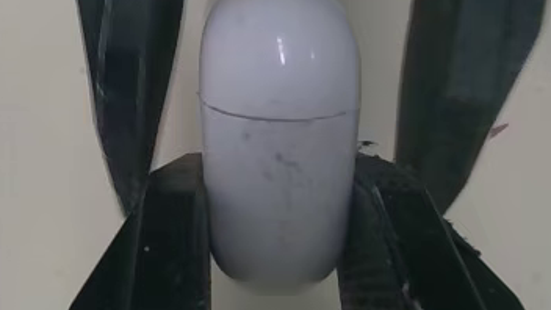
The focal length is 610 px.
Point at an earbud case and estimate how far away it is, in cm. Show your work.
Location: (280, 136)
Opposite edges: (201, 126), (357, 126)
Span in pixels = 357 - 201 = 156 px
Actual span ≈ 2.0 cm
Distance from the camera = focal length × actual span / span in pixels = 610 × 2.0 / 156 = 7.8 cm
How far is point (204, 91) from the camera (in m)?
0.08
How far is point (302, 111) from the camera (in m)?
0.07
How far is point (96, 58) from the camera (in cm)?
9.5
